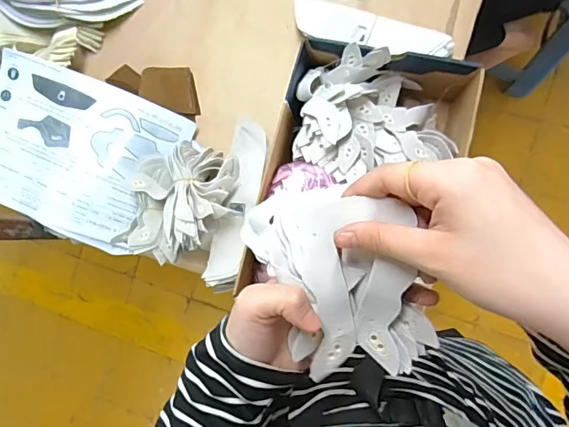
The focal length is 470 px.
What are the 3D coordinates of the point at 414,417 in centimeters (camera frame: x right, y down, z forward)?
(8.9, 14.4, 34.5)

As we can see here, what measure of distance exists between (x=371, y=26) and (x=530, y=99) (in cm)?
91.3

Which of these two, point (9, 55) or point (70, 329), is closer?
point (9, 55)

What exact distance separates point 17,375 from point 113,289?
0.418 metres

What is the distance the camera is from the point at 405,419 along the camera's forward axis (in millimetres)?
343

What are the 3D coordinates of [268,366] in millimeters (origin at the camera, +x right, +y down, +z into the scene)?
(-12, 106, 325)

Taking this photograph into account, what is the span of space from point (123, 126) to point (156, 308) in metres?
0.856

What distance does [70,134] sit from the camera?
61.3 cm

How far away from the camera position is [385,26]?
63.8cm

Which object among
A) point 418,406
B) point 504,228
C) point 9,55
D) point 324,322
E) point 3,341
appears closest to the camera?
point 504,228

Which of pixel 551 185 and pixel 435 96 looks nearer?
pixel 435 96

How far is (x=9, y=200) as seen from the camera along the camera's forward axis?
613 millimetres

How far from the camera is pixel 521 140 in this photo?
1415 millimetres

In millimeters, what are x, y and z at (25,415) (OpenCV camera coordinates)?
(-812, 632, 1362)

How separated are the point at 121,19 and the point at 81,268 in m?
0.919

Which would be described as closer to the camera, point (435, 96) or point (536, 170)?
point (435, 96)

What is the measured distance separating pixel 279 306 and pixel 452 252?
0.103 meters

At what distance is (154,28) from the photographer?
2.262 ft

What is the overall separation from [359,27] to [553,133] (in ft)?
3.128

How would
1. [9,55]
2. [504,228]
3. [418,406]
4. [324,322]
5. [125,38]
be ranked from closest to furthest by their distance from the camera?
[504,228]
[324,322]
[418,406]
[9,55]
[125,38]

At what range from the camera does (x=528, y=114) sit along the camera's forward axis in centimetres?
138.0

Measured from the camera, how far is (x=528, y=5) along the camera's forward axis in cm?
91.6

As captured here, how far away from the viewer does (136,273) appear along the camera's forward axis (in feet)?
4.483
